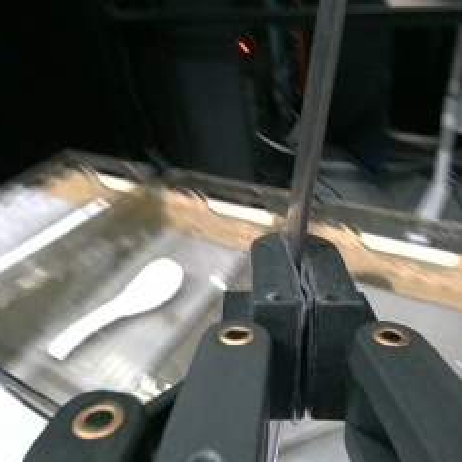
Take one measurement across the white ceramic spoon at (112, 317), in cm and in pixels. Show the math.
Real size ≈ 13.3 cm
Endpoints: (59, 359), (179, 265)
Apparent size = √((179 - 59)² + (359 - 265)²) = 152 px
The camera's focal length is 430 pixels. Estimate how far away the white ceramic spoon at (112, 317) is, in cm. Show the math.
Distance = focal length × real size / apparent size = 430 × 13.3 / 152 = 37.6 cm
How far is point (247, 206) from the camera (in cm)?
44.2
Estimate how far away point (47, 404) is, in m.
0.257
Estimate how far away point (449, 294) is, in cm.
36.5
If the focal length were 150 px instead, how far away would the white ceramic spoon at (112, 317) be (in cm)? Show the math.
Distance = focal length × real size / apparent size = 150 × 13.3 / 152 = 13.1 cm
